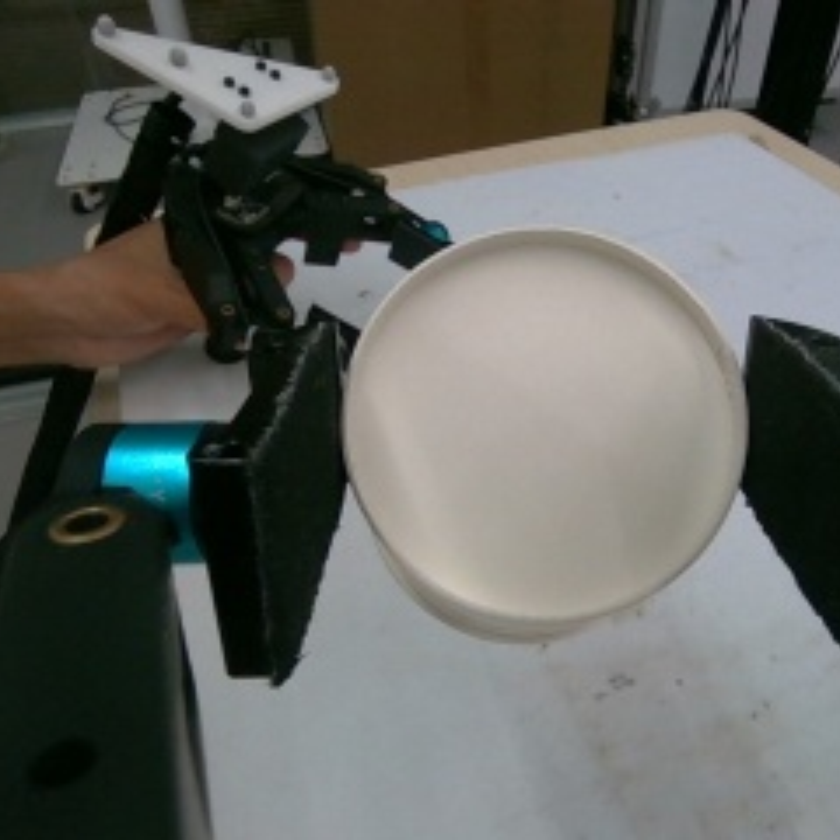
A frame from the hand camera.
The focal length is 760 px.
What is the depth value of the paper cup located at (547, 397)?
Approximately 10.5 centimeters.
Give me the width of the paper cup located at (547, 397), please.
Best guess: 5.4 centimeters.
